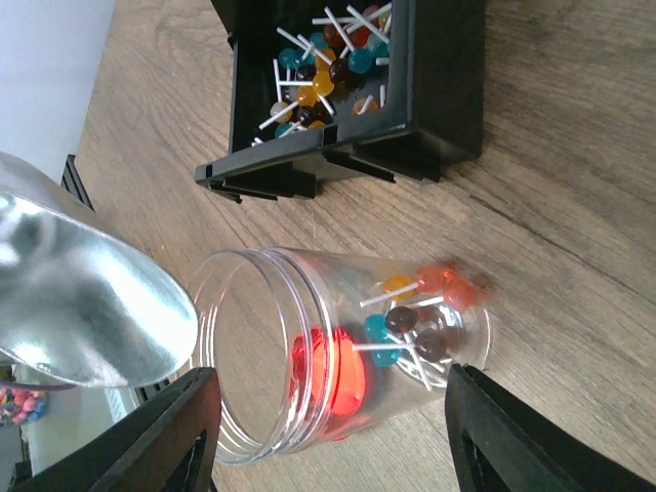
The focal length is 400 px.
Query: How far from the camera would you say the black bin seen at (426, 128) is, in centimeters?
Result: 14.6
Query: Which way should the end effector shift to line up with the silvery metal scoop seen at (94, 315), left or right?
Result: left
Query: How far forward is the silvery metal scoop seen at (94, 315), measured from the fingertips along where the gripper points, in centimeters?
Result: 3.3
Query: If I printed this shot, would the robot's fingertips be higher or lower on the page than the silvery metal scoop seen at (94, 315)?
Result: lower
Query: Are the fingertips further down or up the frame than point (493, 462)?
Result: up
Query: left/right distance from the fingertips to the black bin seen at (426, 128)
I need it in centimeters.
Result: right: 3.4
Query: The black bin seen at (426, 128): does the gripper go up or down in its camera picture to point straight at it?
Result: up
